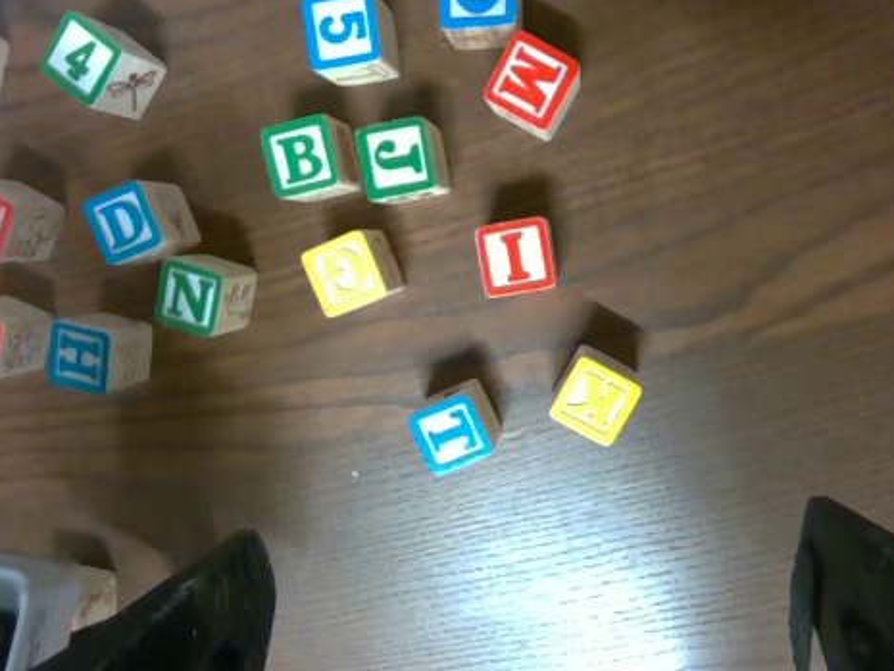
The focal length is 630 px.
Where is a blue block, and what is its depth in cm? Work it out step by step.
Location: (447, 425)
Edges: (435, 404), (466, 464)
Size in pixels = √((466 - 435)² + (464 - 404)²) = 68 px
Actual size ≈ 3.0 cm
Depth = focal length · actual size / size in pixels = 630 · 3.0 / 68 = 27.8 cm
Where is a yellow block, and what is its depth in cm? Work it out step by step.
Location: (600, 395)
Edges: (564, 383), (628, 418)
Size in pixels = √((628 - 564)² + (418 - 383)²) = 73 px
Actual size ≈ 3.1 cm
Depth = focal length · actual size / size in pixels = 630 · 3.1 / 73 = 26.8 cm
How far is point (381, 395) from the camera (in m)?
0.309
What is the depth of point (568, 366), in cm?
29.7
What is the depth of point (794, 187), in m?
0.274
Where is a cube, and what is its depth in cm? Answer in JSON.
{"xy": [108, 72], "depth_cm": 26.6}
